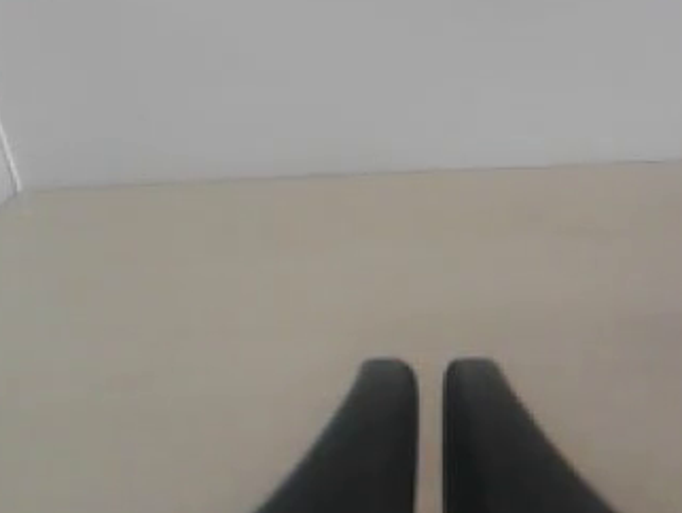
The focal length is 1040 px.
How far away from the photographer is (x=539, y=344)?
485mm

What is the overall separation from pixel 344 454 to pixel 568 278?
454 millimetres

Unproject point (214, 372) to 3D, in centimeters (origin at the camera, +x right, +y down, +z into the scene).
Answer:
(-5.9, 5.4, 50.8)

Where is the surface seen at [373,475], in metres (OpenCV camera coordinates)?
(0.003, 0.018, 0.087)

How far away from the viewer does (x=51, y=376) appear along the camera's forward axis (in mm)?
526

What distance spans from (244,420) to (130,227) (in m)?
0.225

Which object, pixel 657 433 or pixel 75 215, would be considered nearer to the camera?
pixel 657 433

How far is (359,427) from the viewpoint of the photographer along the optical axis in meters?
0.097

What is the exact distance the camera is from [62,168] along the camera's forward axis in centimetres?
71.9

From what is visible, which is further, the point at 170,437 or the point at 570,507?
the point at 170,437

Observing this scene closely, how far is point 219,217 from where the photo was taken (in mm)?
653

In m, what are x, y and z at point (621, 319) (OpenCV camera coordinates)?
(0.134, 0.030, 0.492)

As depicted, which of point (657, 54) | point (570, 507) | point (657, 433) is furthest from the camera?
point (657, 54)

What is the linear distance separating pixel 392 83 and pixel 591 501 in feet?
1.854

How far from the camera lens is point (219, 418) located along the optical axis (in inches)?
18.75

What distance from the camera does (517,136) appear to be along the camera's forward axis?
2.096 feet

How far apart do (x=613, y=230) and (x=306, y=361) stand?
0.190 meters

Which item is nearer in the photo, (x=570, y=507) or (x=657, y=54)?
(x=570, y=507)

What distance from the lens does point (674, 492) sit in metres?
0.388

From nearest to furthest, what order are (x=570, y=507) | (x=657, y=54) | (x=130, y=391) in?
1. (x=570, y=507)
2. (x=130, y=391)
3. (x=657, y=54)

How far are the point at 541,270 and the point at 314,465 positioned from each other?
0.465 metres

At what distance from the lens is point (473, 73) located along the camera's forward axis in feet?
2.040

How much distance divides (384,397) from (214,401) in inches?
15.46
